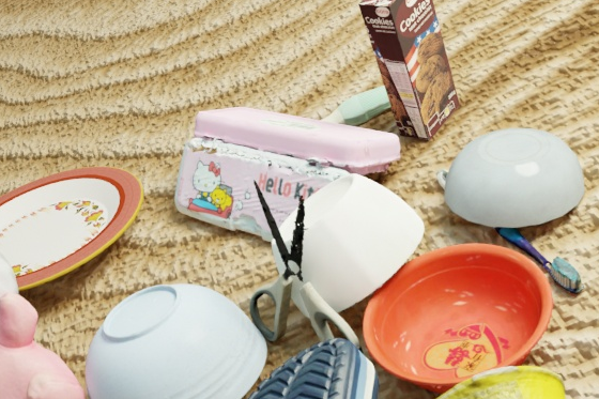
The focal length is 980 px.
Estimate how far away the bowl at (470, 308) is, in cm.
70.0
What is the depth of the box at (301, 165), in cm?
90.4
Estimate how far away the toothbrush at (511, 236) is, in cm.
76.9
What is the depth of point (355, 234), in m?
0.73
